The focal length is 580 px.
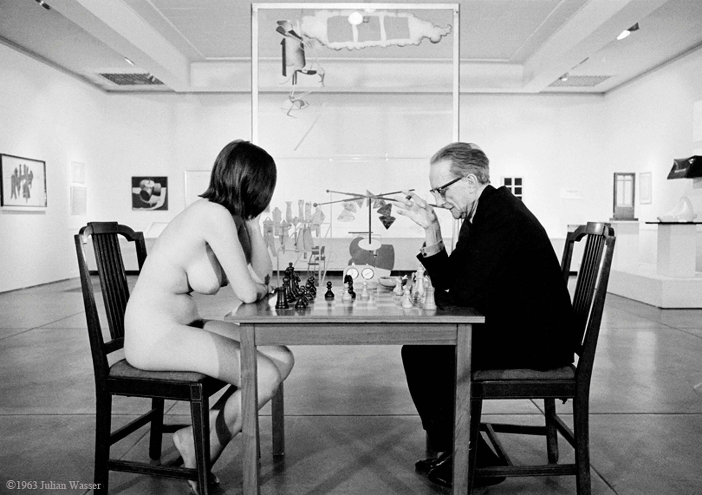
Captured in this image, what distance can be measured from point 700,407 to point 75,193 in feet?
30.7

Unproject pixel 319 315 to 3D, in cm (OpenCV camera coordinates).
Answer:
(-10, 20, 176)

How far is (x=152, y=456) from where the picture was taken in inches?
93.0

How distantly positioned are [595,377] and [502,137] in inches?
298

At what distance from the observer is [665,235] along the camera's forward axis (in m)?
6.71

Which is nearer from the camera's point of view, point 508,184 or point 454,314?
point 454,314

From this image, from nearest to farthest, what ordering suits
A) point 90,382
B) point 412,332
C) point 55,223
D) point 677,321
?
point 412,332
point 90,382
point 677,321
point 55,223

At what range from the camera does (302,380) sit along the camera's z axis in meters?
3.59

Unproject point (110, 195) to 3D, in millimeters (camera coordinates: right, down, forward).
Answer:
(-4392, -954, 10625)

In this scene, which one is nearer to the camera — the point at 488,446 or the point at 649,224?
the point at 488,446

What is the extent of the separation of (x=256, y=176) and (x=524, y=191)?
9.36 m

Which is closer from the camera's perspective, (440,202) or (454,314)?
(454,314)

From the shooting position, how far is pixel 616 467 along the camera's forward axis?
230 cm

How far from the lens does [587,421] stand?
1888mm

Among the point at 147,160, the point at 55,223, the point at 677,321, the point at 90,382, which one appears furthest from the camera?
the point at 147,160

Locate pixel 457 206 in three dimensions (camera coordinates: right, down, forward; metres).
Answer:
(0.41, -0.15, 2.22)

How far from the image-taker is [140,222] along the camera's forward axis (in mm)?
10781

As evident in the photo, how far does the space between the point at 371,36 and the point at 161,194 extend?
7.03m

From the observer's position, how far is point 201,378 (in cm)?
188

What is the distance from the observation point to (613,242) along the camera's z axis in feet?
6.48

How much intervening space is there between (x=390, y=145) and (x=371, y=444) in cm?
835

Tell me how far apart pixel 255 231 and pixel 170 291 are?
49 centimetres

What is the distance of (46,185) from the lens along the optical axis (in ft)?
28.6
